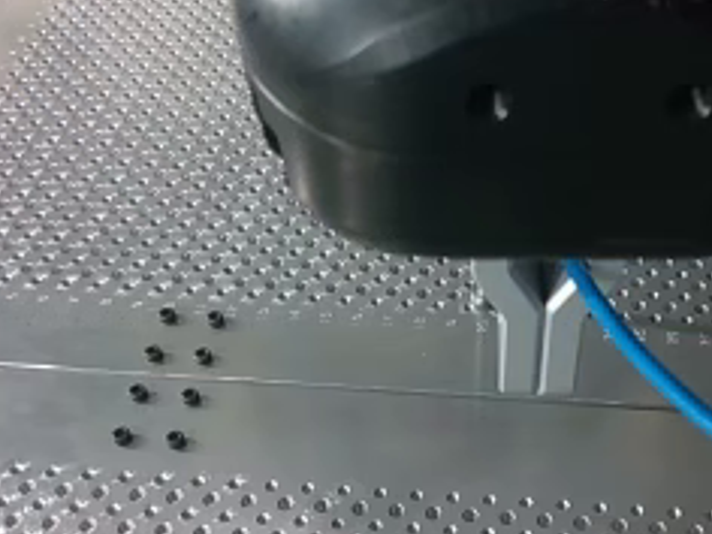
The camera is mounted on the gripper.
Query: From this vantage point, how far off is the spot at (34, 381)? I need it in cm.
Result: Depth: 56.7 cm.
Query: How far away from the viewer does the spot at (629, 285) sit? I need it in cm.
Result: The spot at (629, 285) sits about 58.7 cm away.
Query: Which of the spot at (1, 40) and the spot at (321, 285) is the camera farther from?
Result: The spot at (1, 40) is farther.
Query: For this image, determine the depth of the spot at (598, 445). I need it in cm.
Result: Depth: 50.4 cm.
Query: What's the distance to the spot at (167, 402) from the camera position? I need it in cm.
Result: The depth is 54.8 cm.
